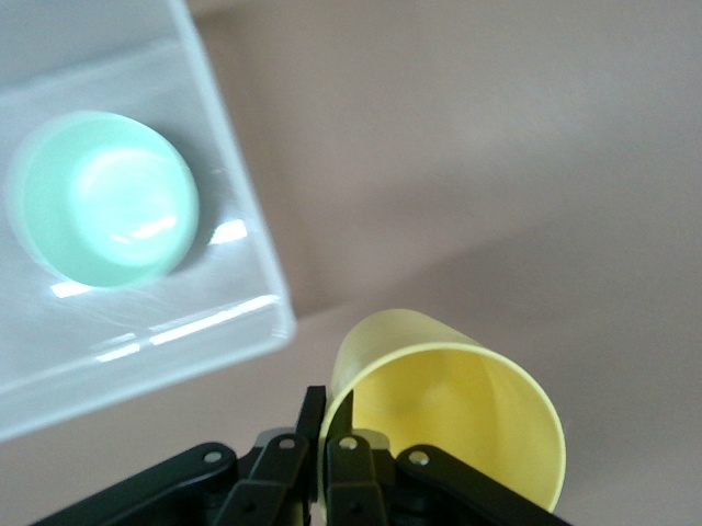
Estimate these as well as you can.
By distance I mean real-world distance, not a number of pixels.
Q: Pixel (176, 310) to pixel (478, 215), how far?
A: Around 26.1 cm.
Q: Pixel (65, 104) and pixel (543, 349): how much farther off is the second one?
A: Around 5.0 cm.
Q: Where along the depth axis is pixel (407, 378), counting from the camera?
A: Around 22.0 cm.
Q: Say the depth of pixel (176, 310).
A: Around 34.4 cm.
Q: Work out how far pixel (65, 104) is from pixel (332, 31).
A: Around 21.3 cm.
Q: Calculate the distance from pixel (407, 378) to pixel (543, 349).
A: Around 20.6 cm.
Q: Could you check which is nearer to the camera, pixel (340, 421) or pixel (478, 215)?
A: Pixel (340, 421).
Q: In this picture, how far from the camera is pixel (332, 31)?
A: Around 33.1 cm.
